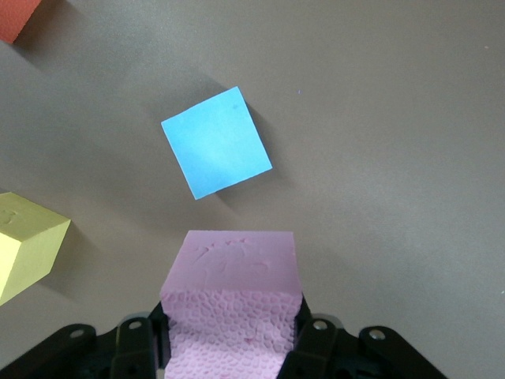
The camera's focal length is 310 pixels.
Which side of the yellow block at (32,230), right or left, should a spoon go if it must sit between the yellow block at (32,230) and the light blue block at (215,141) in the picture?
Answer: Right.
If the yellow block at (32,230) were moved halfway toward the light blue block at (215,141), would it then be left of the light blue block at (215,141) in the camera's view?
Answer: Yes.
